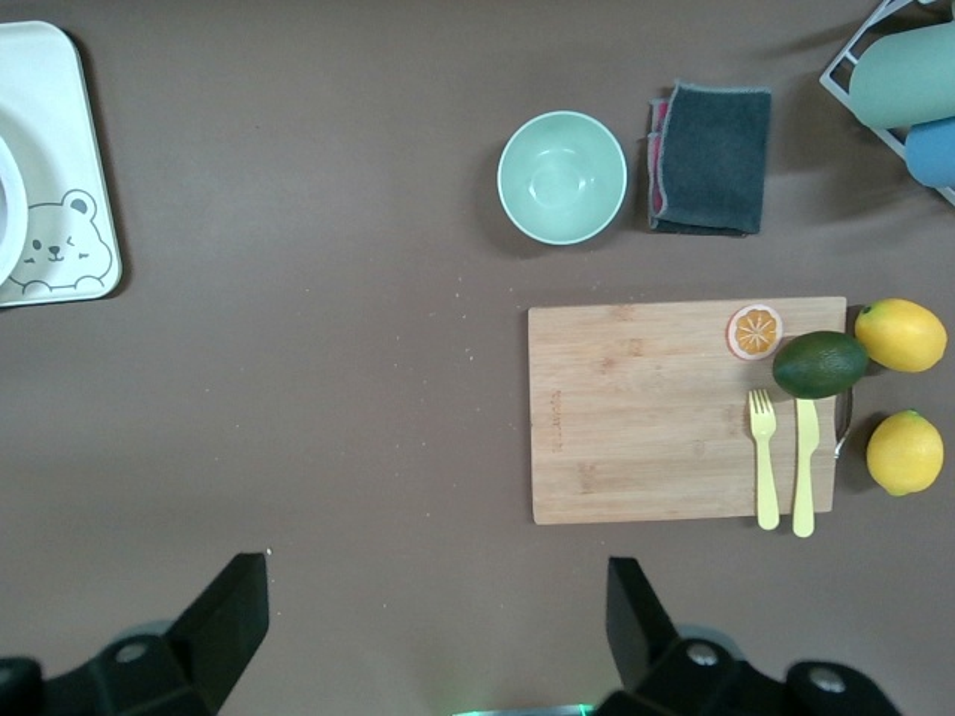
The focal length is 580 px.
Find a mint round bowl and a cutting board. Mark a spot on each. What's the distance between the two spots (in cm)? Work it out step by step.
Mint round bowl: pixel (561, 178), depth: about 56.9 cm
Cutting board: pixel (642, 412), depth: about 61.3 cm
Gap in the image plane: about 25.2 cm
Depth gap = 61.3 - 56.9 = 4.4 cm
Distance = sqrt(gap in the image plane^2 + depth gap^2) = sqrt(25.2^2 + 4.4^2) = 25.6 cm
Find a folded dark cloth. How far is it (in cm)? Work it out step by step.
Location: (711, 157)
Edge pixels: (648, 155), (765, 164)
Span in pixels = sqrt((765 - 648)^2 + (164 - 155)^2) = 117 px
True span: about 11.8 cm
Depth = focal length * true span / span in pixels = 580 * 11.8 / 117 = 58.5 cm
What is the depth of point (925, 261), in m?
0.60
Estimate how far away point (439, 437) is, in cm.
63.5
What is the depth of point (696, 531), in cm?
65.1
